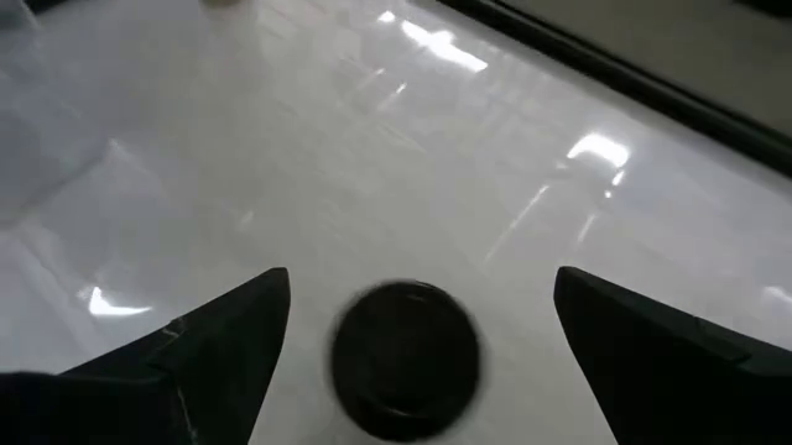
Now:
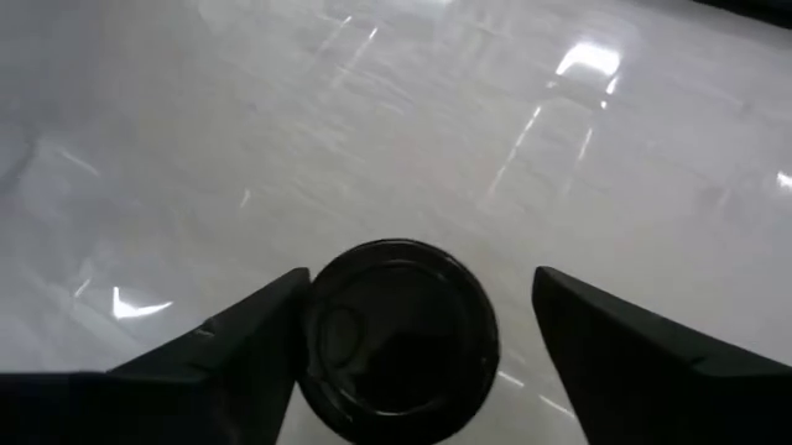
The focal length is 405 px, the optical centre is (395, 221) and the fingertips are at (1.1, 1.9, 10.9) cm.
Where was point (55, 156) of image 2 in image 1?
[120, 159]
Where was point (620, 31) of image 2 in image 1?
[633, 130]
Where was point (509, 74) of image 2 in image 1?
[523, 149]
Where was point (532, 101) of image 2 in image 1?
[540, 179]
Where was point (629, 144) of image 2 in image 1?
[625, 233]
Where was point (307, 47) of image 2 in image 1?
[339, 89]
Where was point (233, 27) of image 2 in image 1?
[281, 63]
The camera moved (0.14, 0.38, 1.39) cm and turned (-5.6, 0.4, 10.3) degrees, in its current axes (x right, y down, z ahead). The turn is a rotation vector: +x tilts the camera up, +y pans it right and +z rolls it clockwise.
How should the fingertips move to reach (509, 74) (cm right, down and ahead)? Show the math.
Same point in image 1: (523, 149)
Lens distortion: small, but the shift is too small to rely on once the turn is undone
Depth ≈ 26.0 cm
Right of the camera = (x − centre x) × depth ÷ focal length = (509 − 395) × 26.0 ÷ 405 = 7.3 cm
Down from the camera = (y − centre y) × depth ÷ focal length = (74 − 221) × 26.0 ÷ 405 = -9.4 cm
From the fingertips = (right, down, depth) − fingertips = (7.3, -9.4, 26.0) − (1.1, 1.9, 10.9) = (6.2, -11.3, 15.1) cm
Between the fingers? no
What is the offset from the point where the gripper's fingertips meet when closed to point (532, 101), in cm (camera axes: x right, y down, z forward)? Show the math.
Same point in image 1: (540, 179)
Lens distortion: small
Without the rotation = (540, 179) rotated by (5.6, -0.4, -10.3) degrees = (526, 113)
Shift in y = 113 − 101 = 12 px
Pixels from centre = 113 − 221 = -108 px
Depth = (focal length × move down − pixels from centre × move ahead) ÷ shift = (405 × 0.38 − (-108) × 1.39) ÷ 12 = (153.9 − (-150.12)) ÷ 12 = 304.02 ÷ 12 = 25.3 cm
Right of the camera = (x − centre x) × depth ÷ focal length = (532 − 395) × 25.3 ÷ 405 = 8.6 cm
Down from the camera = (y − centre y) × depth ÷ focal length = (101 − 221) × 25.3 ÷ 405 = -7.5 cm
From the fingertips = (right, down, depth) − fingertips = (8.6, -7.5, 25.3) − (1.1, 1.9, 10.9) = (7.5, -9.4, 14.4) cm
Between the fingers? no
